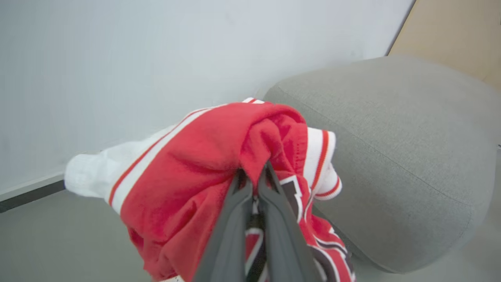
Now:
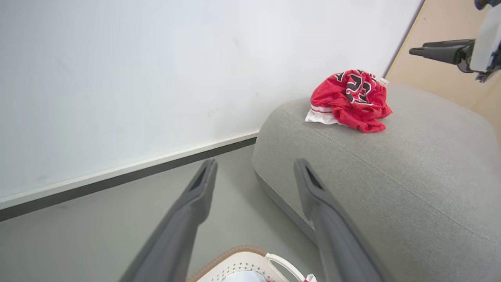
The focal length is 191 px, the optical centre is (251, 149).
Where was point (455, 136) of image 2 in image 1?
[449, 107]
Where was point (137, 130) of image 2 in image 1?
[143, 114]
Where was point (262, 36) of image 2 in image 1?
[257, 12]
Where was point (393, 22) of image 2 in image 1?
out of view
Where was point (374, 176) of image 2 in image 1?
[361, 148]
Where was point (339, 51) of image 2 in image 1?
[342, 22]
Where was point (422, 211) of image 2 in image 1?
[403, 179]
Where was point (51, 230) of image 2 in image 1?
[77, 206]
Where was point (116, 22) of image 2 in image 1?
[112, 12]
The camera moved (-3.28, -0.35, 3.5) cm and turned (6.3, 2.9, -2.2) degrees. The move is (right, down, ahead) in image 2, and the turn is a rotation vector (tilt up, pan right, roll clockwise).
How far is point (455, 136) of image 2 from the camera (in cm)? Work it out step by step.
Same point in image 1: (449, 107)
Lens distortion: too large to triangulate
Depth ≈ 45.8 cm
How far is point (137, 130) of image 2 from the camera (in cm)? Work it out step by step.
Same point in image 1: (143, 114)
Lens distortion: small
Without the rotation = (143, 114) rotated by (-6.3, -2.9, 2.2) degrees = (133, 130)
Disparity in x = 133 − 137 = -4 px, too small to triangulate
Depth ≈ 55.4 cm
